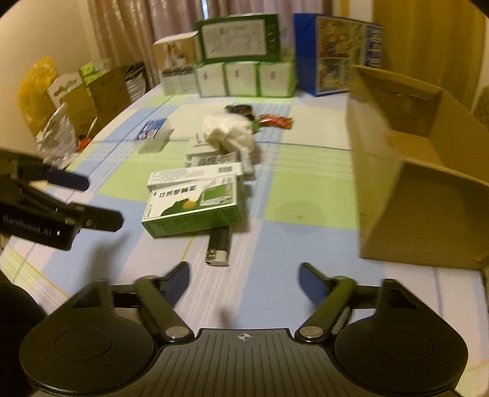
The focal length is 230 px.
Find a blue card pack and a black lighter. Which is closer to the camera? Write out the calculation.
Blue card pack: at (151, 130), depth: about 41.3 cm
Black lighter: at (218, 246), depth: about 24.5 cm
Depths: 24.5 < 41.3
Answer: black lighter
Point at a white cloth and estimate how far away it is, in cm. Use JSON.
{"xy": [229, 128], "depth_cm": 32.6}
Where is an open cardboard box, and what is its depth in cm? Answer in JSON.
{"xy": [413, 165], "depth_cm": 12.9}
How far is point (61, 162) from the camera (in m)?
0.885
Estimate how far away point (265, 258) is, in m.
0.238
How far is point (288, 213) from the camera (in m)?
0.279
